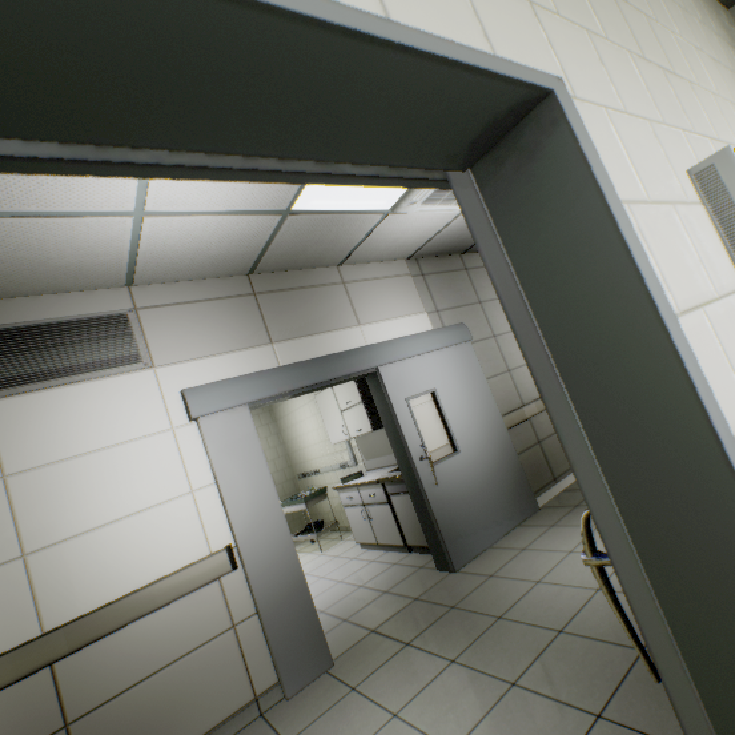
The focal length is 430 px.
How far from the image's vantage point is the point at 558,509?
4.71 metres

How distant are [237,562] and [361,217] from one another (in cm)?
294

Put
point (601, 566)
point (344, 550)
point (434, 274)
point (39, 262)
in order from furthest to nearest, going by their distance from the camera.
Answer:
point (344, 550), point (434, 274), point (39, 262), point (601, 566)

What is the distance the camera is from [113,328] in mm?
3252

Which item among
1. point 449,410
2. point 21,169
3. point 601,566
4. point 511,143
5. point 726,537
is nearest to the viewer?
point 21,169

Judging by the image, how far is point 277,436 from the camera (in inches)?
349

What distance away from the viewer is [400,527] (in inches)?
203

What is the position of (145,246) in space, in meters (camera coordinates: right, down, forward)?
(-1.53, -0.83, 2.95)

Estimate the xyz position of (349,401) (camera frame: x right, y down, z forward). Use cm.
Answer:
(-23, 45, 564)

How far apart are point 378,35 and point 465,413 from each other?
14.6ft

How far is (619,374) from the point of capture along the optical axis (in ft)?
2.73

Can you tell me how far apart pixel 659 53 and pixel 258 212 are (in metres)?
2.41

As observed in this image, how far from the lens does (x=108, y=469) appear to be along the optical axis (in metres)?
2.98

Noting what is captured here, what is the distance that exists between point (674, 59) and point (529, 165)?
1.17 metres

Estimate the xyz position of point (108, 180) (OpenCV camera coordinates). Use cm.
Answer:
(-136, -99, 225)

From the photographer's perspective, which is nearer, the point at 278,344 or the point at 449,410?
the point at 278,344

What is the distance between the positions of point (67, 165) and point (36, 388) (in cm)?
294

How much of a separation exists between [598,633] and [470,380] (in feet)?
9.32

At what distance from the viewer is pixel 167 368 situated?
3373 millimetres

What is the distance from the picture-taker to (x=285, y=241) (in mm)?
3594

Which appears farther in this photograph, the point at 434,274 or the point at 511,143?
the point at 434,274

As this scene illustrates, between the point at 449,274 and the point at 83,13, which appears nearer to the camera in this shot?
the point at 83,13

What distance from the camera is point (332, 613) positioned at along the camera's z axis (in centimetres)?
425
